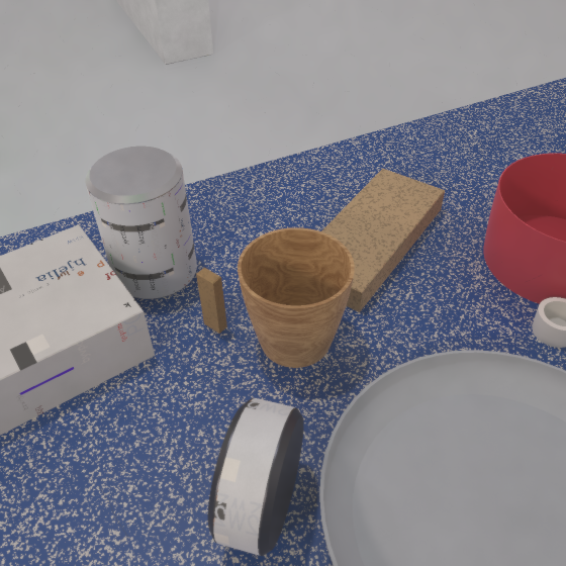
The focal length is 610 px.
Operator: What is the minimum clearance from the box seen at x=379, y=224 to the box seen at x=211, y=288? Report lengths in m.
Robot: 0.075
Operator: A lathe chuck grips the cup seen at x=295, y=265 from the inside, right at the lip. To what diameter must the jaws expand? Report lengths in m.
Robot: 0.078
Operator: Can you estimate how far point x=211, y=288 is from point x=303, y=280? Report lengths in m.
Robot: 0.076
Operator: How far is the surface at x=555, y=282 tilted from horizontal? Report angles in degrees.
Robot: 87
